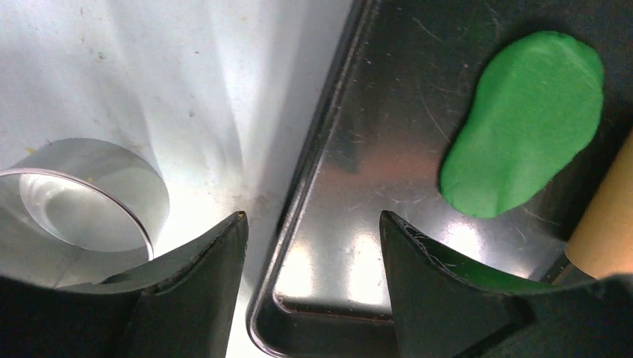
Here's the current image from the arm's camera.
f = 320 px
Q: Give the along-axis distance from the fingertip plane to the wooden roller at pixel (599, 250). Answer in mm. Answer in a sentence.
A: To be level with the wooden roller at pixel (599, 250), the gripper must still advance 9 mm.
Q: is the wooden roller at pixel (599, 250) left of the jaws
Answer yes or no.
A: No.
